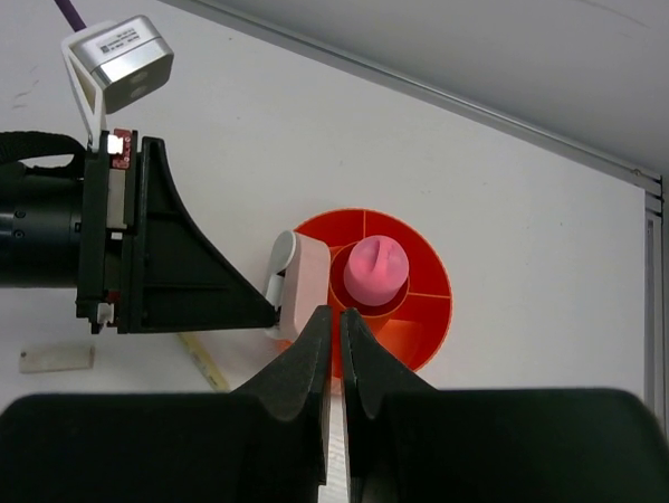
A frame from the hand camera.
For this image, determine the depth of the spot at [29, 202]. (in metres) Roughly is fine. It's about 0.20 metres away.
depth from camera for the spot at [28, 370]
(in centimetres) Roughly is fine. Its depth is about 37 centimetres.
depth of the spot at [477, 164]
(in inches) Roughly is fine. I'd say 22 inches.
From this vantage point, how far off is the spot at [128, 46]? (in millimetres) I'd say 219 millimetres.
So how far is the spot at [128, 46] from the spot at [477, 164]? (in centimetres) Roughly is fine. Approximately 43 centimetres.
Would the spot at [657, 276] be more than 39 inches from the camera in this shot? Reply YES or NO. NO
